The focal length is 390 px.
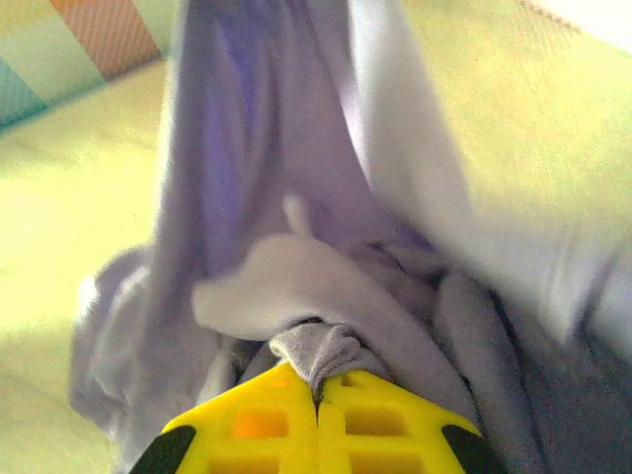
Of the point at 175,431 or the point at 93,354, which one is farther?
the point at 93,354

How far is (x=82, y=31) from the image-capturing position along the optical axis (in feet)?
1.610

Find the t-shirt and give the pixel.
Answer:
(316,350)

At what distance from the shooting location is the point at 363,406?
71mm

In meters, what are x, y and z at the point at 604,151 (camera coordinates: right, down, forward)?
(0.241, -0.071, 0.316)

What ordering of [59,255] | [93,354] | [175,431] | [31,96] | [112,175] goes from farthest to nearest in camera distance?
1. [31,96]
2. [112,175]
3. [59,255]
4. [93,354]
5. [175,431]

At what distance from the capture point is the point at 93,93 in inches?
19.49

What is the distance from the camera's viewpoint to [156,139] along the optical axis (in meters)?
0.424

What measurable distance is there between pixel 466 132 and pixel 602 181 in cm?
11.3

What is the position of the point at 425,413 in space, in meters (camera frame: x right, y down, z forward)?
(0.020, 0.031, 0.068)

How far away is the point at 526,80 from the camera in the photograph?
1.229 feet

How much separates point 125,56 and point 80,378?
44.8 cm

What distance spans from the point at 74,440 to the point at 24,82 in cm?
46.5

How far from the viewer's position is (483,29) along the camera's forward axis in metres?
0.427

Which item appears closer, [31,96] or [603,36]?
[603,36]

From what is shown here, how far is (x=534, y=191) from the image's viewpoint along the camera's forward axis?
0.308 metres

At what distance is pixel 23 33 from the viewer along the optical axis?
0.464 m

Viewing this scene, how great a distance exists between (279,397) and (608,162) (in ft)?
1.161
